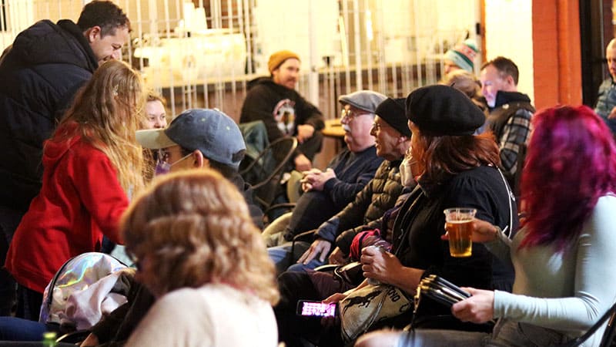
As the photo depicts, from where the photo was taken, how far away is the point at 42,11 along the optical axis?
35.4 feet

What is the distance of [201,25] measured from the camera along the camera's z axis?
11.9m

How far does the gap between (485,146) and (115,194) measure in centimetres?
149

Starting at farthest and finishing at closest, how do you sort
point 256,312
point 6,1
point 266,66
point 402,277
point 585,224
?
1. point 266,66
2. point 6,1
3. point 402,277
4. point 585,224
5. point 256,312

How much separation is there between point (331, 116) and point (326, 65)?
20.3 inches

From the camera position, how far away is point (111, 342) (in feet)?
15.2

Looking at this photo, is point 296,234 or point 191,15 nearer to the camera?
point 296,234

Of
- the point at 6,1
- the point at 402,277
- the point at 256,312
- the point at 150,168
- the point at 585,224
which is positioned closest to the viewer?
the point at 256,312

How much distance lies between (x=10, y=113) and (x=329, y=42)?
5.90 metres

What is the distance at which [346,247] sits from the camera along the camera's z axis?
6899 mm

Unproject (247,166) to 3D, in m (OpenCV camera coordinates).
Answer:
(-0.47, -0.05, 11.70)

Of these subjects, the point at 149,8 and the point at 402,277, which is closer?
the point at 402,277

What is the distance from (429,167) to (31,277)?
5.89 feet

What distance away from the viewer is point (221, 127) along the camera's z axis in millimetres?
5912

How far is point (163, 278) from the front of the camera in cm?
328

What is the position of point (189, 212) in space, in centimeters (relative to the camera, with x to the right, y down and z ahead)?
(-26, 8, 327)

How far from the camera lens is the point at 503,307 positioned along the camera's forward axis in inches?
166

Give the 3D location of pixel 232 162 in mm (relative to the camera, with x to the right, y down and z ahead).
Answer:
(-292, -43, 5889)

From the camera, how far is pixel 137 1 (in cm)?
1158

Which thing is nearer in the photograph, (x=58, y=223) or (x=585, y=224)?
(x=585, y=224)

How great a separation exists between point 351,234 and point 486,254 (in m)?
1.93

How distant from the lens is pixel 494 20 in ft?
41.7

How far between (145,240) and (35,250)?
9.34 feet
